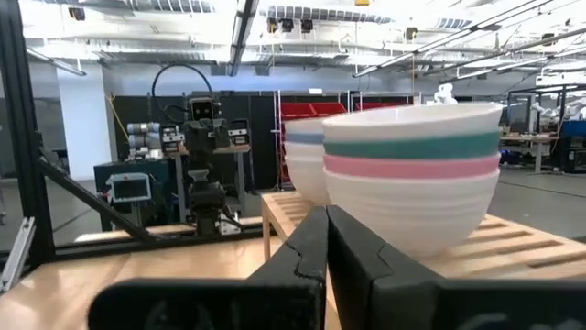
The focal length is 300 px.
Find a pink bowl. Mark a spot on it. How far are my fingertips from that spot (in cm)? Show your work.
Where the fingertips would meet: at (322, 219), depth ≈ 10.9 cm
Pink bowl: at (367, 168), depth ≈ 21.4 cm
Ahead = object depth - fingertip depth = 21.4 - 10.9 = 10.5 cm
Right of the fingertips ≈ 4.3 cm
Down from the fingertips ≈ -1.9 cm
Total distance = √(ahead² + right² + down²) = √(10.5² + 4.3² + (-1.9)²) = 11.5 cm
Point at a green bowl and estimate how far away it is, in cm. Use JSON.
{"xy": [472, 146], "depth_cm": 18.9}
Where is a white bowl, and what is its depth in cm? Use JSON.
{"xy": [412, 122], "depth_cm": 19.2}
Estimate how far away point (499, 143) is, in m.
0.202
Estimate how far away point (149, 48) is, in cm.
501.7
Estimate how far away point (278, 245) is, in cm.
72.6
